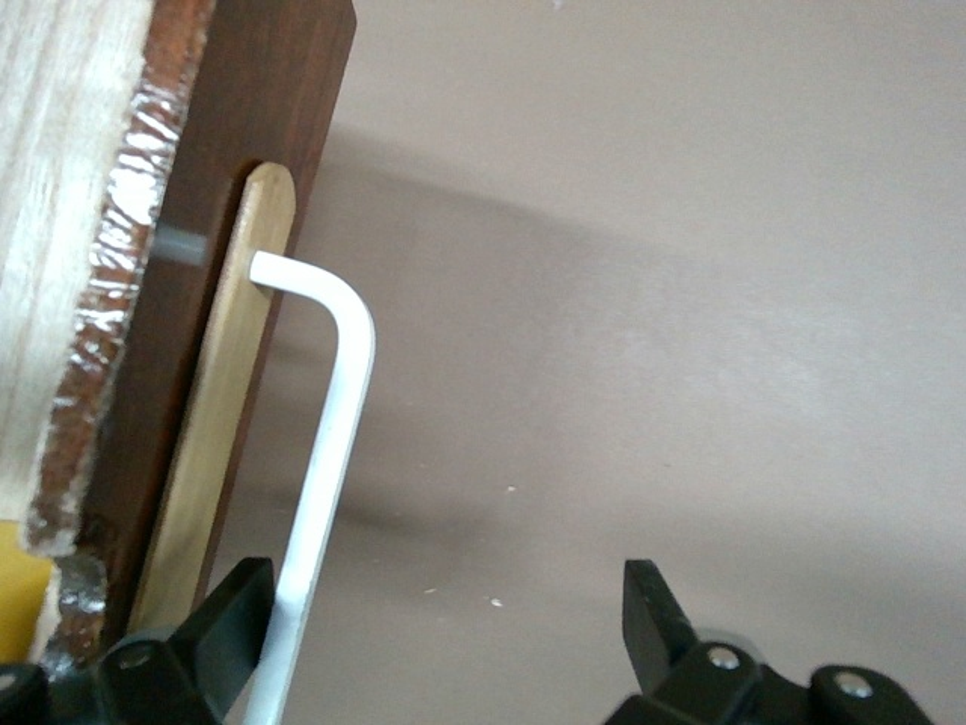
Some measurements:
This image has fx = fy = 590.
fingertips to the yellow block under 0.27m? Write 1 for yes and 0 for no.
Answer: 1
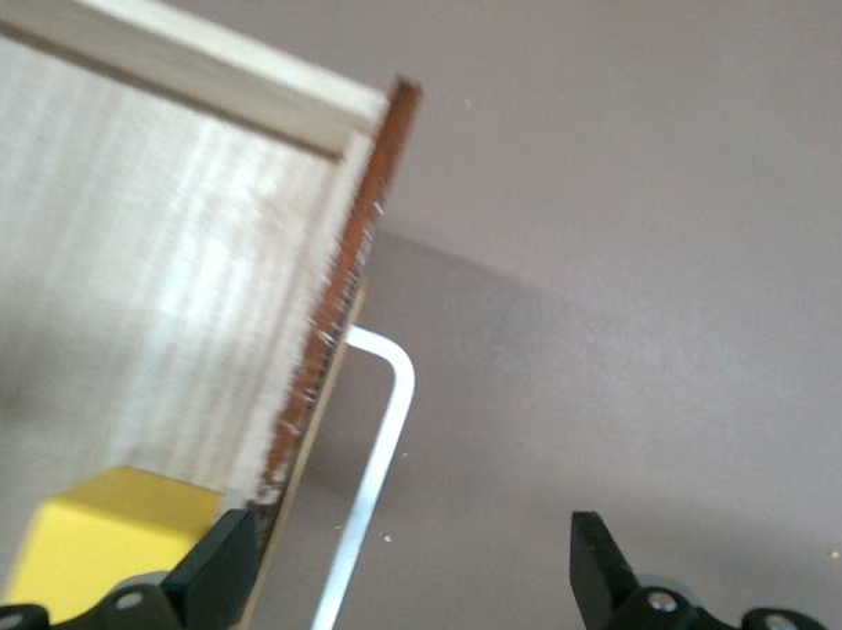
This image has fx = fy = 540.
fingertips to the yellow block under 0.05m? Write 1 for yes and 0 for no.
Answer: 0
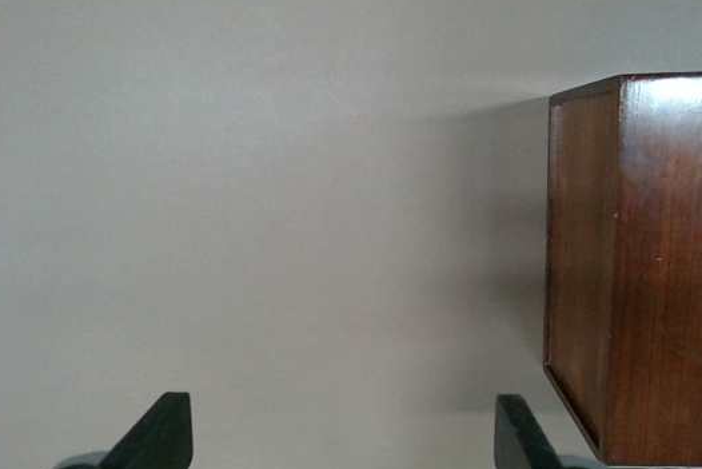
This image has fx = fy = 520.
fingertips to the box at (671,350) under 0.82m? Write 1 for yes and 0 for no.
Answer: 1
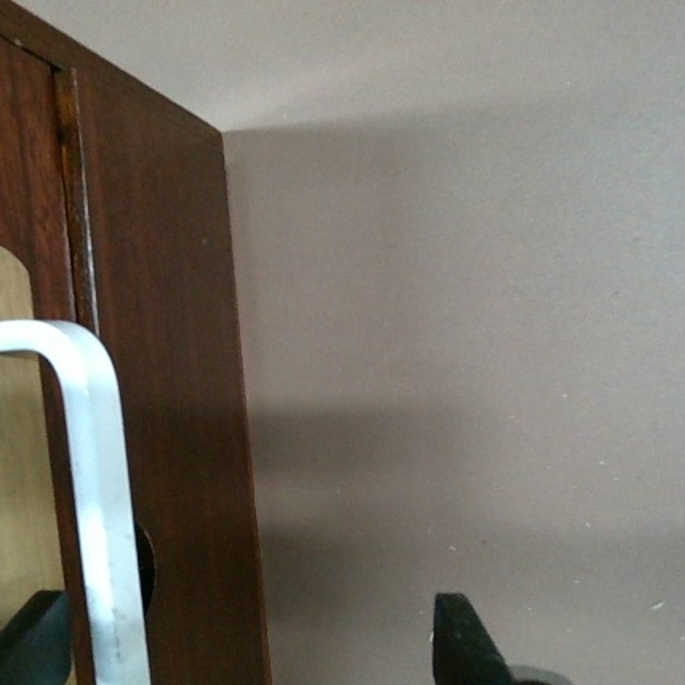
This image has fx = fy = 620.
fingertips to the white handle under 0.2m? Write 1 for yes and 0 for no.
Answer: 1
